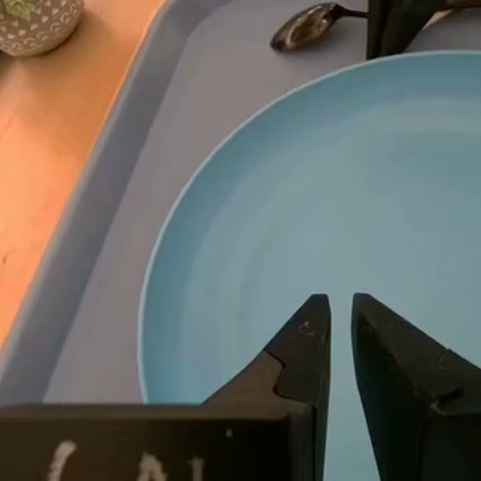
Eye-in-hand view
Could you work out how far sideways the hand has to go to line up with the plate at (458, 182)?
right by 2.8in

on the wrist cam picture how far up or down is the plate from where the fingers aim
up by 0.4in

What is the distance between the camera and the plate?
8.7in

